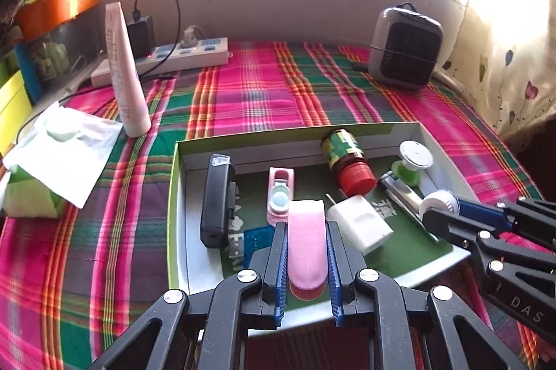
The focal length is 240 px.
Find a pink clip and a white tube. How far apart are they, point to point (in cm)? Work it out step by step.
Pink clip: pixel (281, 178), depth ≈ 18.9 cm
White tube: pixel (124, 79), depth ≈ 17.0 cm
Offset across the image ≈ 17.6 cm
Depth offset = 18.9 - 17.0 = 1.9 cm
Distance = sqrt(offset across the image^2 + depth offset^2) = sqrt(17.6^2 + 1.9^2) = 17.7 cm
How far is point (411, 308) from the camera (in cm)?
6.4
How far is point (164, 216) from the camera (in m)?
0.166
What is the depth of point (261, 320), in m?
0.065
